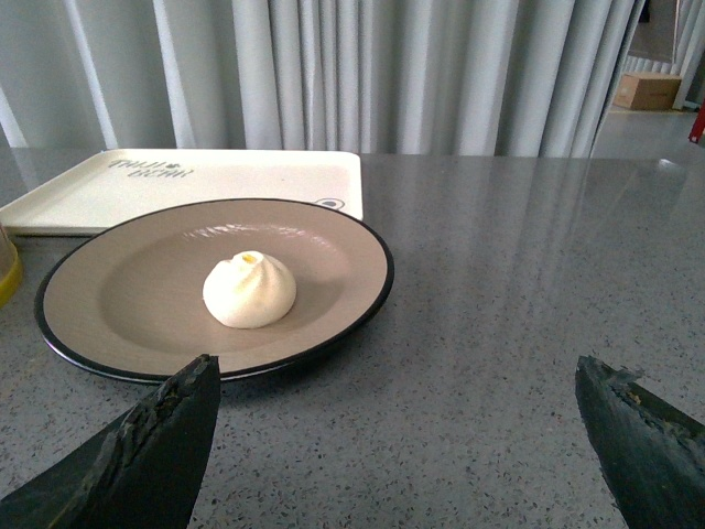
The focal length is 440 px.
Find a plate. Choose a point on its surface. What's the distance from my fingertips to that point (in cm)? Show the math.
Where the fingertips would meet: pixel (387, 368), depth ≈ 10.0 cm
Plate: pixel (123, 313), depth ≈ 28.2 cm
Ahead = object depth − fingertip depth = 28.2 − 10.0 = 18.2 cm
Right of the fingertips ≈ -15.6 cm
Down from the fingertips ≈ 0.6 cm
Total distance = √(ahead² + right² + down²) = √(18.2² + (-15.6)² + 0.6²) = 24.0 cm
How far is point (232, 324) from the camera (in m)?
0.27
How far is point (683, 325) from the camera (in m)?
0.32
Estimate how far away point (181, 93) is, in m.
0.65
